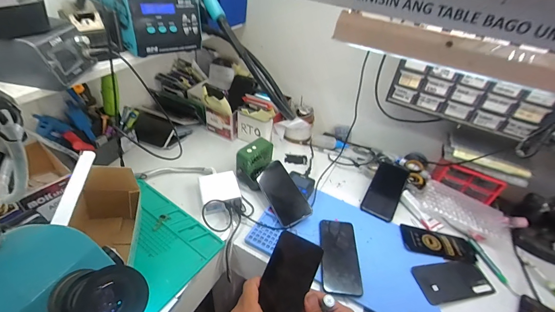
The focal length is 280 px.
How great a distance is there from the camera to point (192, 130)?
83.4 cm

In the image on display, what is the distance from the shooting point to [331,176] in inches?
29.70

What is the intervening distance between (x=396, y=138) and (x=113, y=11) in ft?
2.420

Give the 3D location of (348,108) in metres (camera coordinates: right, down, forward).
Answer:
(0.194, -0.131, 0.761)

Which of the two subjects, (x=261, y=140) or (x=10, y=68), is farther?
(x=261, y=140)

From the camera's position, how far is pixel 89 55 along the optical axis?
1.519 feet

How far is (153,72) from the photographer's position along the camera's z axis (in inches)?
33.30

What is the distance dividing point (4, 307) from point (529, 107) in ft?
2.635

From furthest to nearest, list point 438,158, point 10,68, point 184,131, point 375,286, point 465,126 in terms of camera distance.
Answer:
1. point 184,131
2. point 438,158
3. point 465,126
4. point 375,286
5. point 10,68

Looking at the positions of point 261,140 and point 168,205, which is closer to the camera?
point 168,205

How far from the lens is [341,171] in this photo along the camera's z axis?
0.771 metres

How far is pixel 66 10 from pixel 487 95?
2.690 feet

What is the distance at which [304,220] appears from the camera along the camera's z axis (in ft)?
2.014

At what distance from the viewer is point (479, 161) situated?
62.6cm

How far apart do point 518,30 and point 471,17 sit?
0.068 m

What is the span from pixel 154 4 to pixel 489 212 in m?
0.852

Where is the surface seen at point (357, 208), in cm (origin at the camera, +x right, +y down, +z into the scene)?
(19.3, 12.5, 66.7)

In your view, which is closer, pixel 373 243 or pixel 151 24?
pixel 151 24

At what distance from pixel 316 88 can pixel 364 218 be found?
1.267ft

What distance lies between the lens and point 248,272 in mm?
597

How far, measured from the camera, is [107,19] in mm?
529

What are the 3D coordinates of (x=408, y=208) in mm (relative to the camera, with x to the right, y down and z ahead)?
(325, 130, 690)

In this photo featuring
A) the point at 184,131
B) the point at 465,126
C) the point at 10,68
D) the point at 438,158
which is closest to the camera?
the point at 10,68
